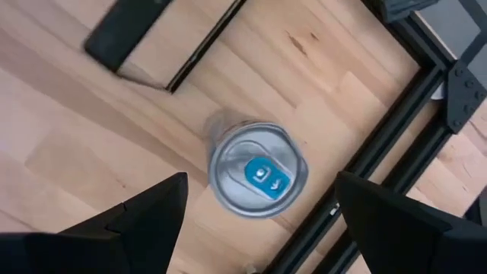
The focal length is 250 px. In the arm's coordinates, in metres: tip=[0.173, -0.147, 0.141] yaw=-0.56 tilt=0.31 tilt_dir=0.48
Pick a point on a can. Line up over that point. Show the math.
Can: at (257, 166)
Spot straight below the gripper: (257, 172)
Offset right in the picture ≈ -0.001 m
Offset up in the picture ≈ 0.003 m
Picture right, in the arm's axes = (cos(yaw), sin(yaw)) = (cos(-0.56), sin(-0.56)) = (0.847, -0.531)
Picture up, in the arm's axes = (-sin(yaw), cos(yaw)) = (0.531, 0.847)
Move = offset right * picture right + offset up * picture up = -0.001 * (0.847, -0.531) + 0.003 * (0.531, 0.847) = (0.001, 0.003) m
Goal = tip + move = (0.173, -0.147) + (0.001, 0.003) = (0.174, -0.144) m
Distance to move = sqrt(0.001^2 + 0.003^2) = 0.003 m
Lined up before the move (within 0.02 m)? 0.003 < 0.02, so yes
